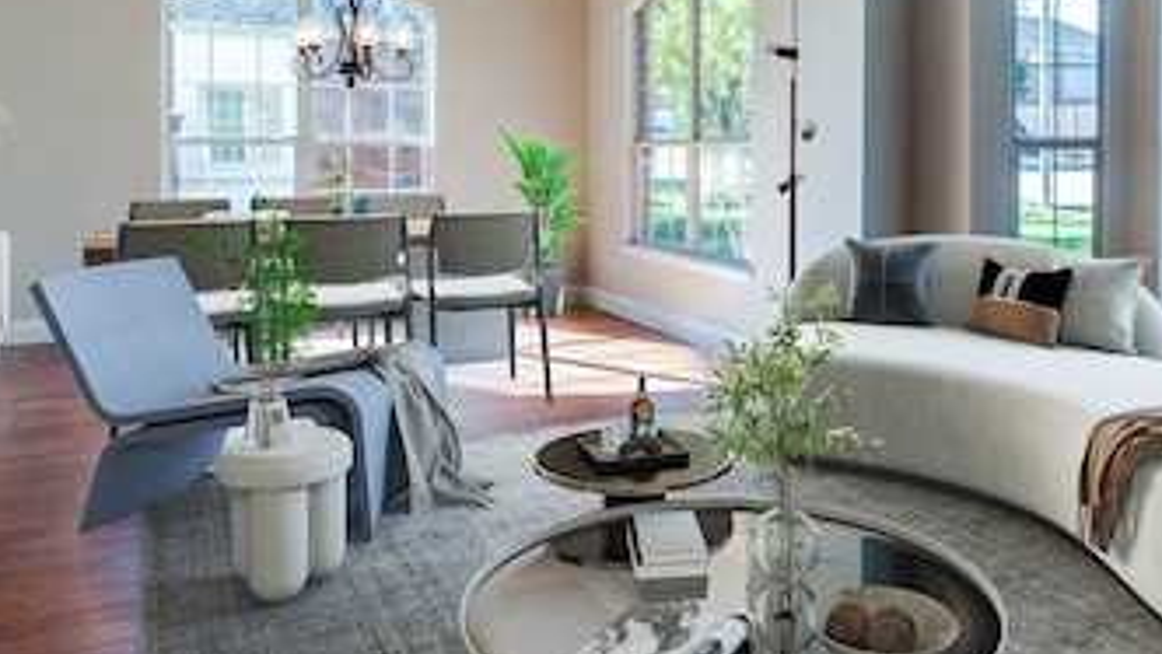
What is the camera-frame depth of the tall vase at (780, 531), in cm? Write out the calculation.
Edges: (784, 463), (784, 583)
Real size parallel to the image plane ≈ 23.7 cm
Apparent size = 583 - 463 = 120 px
Focal length ≈ 1100 px
Distance = focal length · real size / apparent size = 1100 · 23.7 / 120 = 217.2 cm
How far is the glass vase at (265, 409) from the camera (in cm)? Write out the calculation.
Edges: (275, 378), (264, 448)
Real size parallel to the image plane ≈ 19.5 cm
Apparent size = √((275 - 264)² + (448 - 378)²) = 71 px
Distance = focal length · real size / apparent size = 1100 · 19.5 / 71 = 302.1 cm
